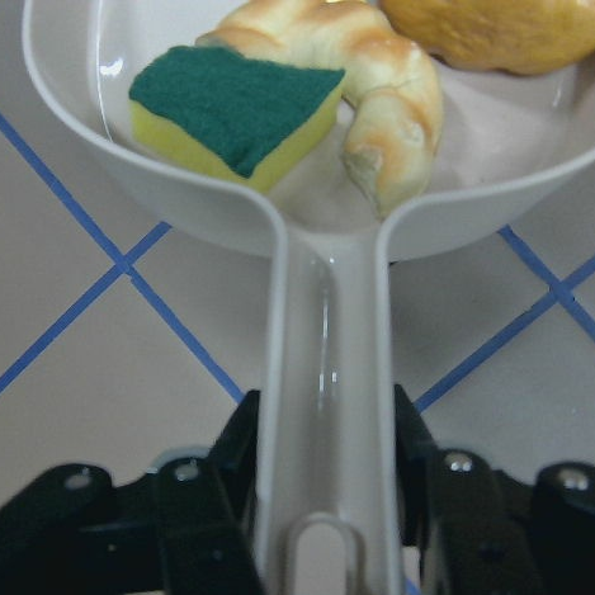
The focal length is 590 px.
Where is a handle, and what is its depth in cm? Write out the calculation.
Pixel: (326, 470)
Endpoints: (261, 417), (393, 411)
Apparent size = sqrt((393 - 261)**2 + (417 - 411)**2) = 132 px
Actual size ~ 3.0 cm
Depth = focal length * actual size / apparent size = 590 * 3.0 / 132 = 13.4 cm
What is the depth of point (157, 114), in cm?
21.1
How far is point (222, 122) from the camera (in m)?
0.21
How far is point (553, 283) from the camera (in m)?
0.42
